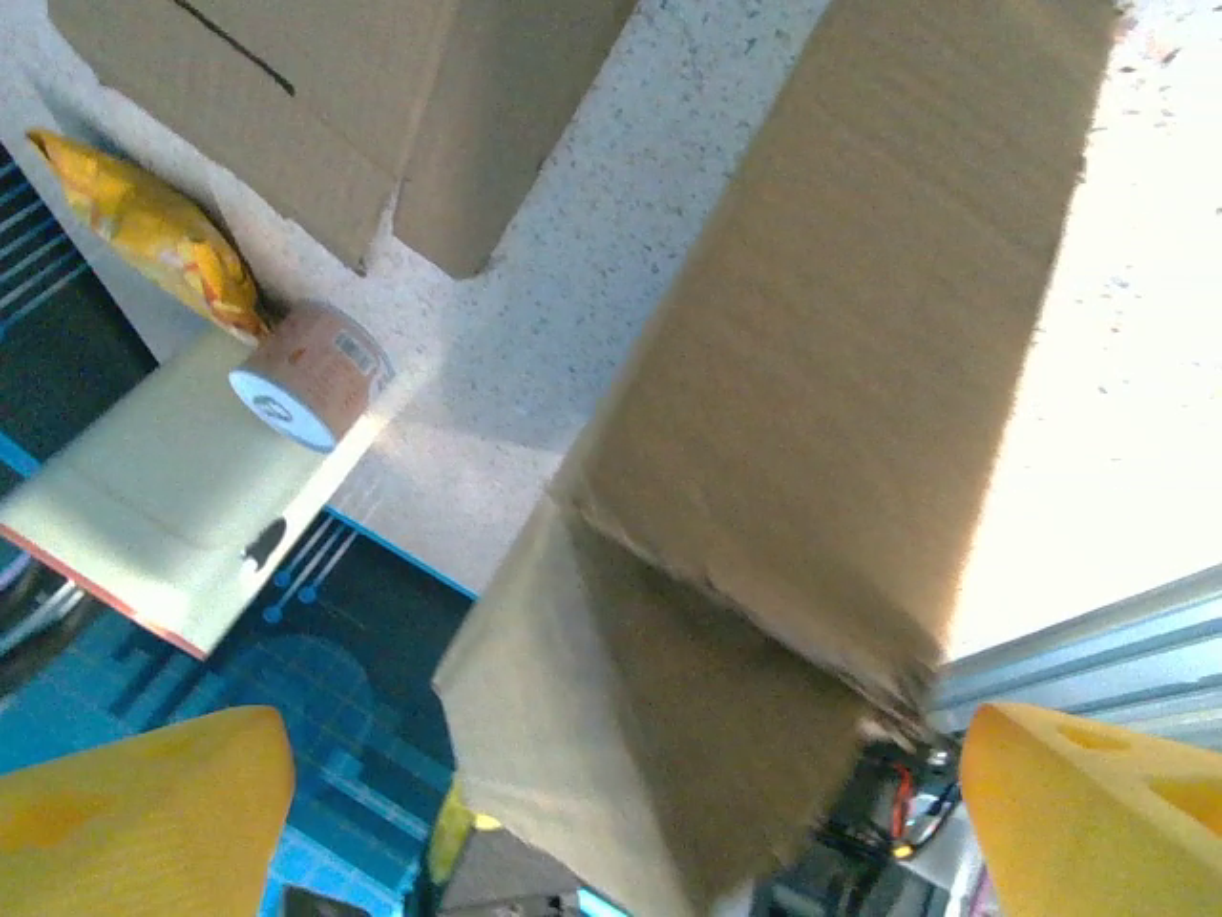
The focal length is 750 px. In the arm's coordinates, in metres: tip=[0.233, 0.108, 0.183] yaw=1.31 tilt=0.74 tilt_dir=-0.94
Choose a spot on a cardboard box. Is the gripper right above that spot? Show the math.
Cardboard box: pixel (722, 591)
Where the gripper would land: (991, 57)
Gap right in the picture ≈ 0.003 m
Gap up in the picture ≈ 0.018 m (as if seen from straight overhead; perspective puts the point's pixel below the landing spot)
Picture right, in the arm's axes = (cos(yaw), sin(yaw)) = (cos(1.31), sin(1.31)) = (0.258, 0.966)
Picture up, in the arm's axes = (-sin(yaw), cos(yaw)) = (-0.966, 0.258)
Move = gap right × picture right + gap up × picture up = 0.003 × (0.258, 0.966) + 0.018 × (-0.966, 0.258) = (-0.017, 0.008) m
Target = tip + move = (0.233, 0.108) + (-0.017, 0.008) = (0.216, 0.116) m
Distance to move = √((-0.017)² + 0.008²) = 0.019 m
Lined up (within 0.02 m)? 0.019 < 0.02, so yes
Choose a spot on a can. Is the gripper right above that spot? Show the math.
Can: pixel (312, 377)
Where the gripper would land: (991, 57)
Gap right in the picture ≈ -0.283 m
Gap up in the picture ≈ -0.240 m
Picture right, in the arm's axes = (cos(yaw), sin(yaw)) = (cos(1.31), sin(1.31)) = (0.258, 0.966)
Picture up, in the arm's axes = (-sin(yaw), cos(yaw)) = (-0.966, 0.258)
Move = gap right × picture right + gap up × picture up = -0.283 × (0.258, 0.966) + (-0.240) × (-0.966, 0.258) = (0.159, -0.335) m
Target = tip + move = (0.233, 0.108) + (0.159, -0.335) = (0.392, -0.227) m
Distance to move = √(0.159² + (-0.335)²) = 0.371 m
Lined up (within 0.02 m)? 0.371 ≥ 0.02, so no
